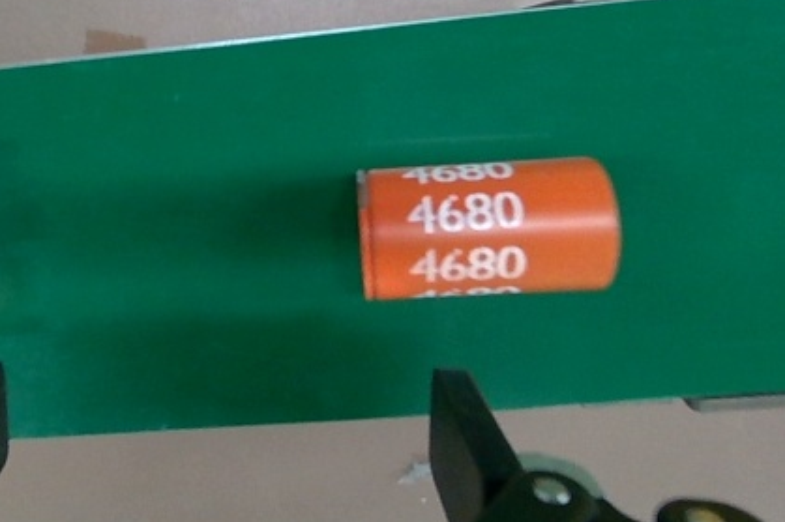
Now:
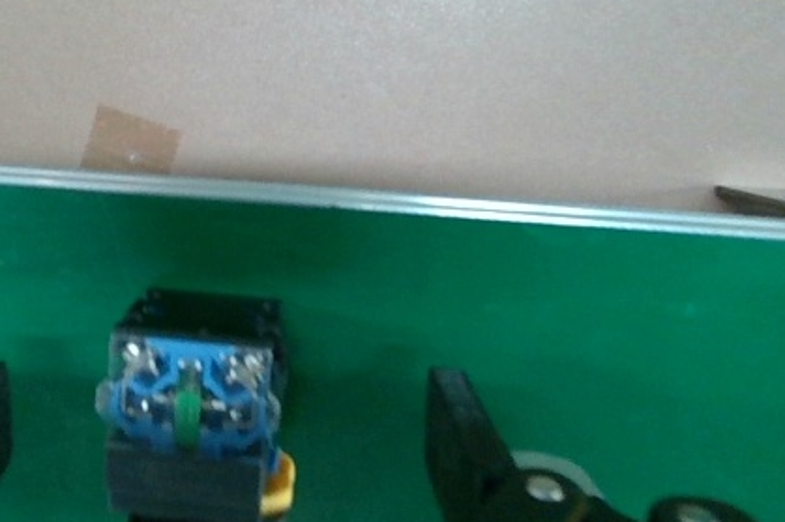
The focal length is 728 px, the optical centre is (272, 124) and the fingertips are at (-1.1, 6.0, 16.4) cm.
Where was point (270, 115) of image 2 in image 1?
[205, 14]
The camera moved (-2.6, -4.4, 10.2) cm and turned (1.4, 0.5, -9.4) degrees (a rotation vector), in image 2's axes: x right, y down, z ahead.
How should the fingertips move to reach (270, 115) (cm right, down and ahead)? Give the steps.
Same point in image 1: (205, 14)
Lens distortion: small
Without the rotation = (205, 14) rotated by (-1.4, -0.5, 9.4) degrees = (216, 22)
Parallax in y = 22 - 115 = -93 px
Pixels from centre = 22 - 124 = -102 px
Depth = (focal length × move down - pixels from centre × move ahead) / parallax = (728 × (-4.4) - (-102) × 10.2) / (-93) = (-3203.2 - (-1040.4)) / (-93) = -2162.8 / (-93) = 23.3 cm
Right of the camera = (x - centre x) × depth / focal length = (270 - 272) × 23.3 / 728 = -0.1 cm
Down from the camera = (y - centre y) × depth / focal length = (115 - 124) × 23.3 / 728 = -0.3 cm
From the fingertips = (right, down, depth) - fingertips = (-0.1, -0.3, 23.3) - (-1.1, 6.0, 16.4) = (1.0, -6.3, 6.9) cm
Between the fingers? no
